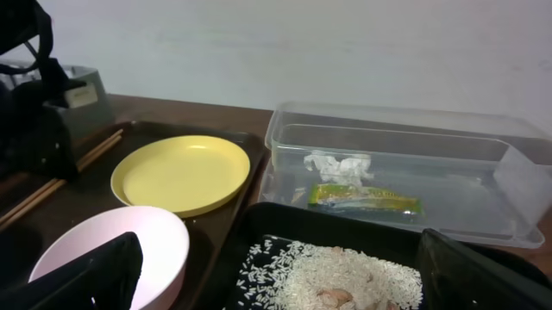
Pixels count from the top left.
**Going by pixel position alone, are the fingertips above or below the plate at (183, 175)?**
below

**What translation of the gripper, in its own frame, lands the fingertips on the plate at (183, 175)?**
0.132 m to the left; 0.124 m down; 0.280 m forward

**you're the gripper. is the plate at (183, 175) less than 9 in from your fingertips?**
no

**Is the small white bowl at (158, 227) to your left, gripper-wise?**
yes

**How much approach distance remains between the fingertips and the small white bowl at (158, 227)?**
0.144 m

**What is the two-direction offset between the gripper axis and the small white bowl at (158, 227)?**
0.113 m to the left; 0.106 m down

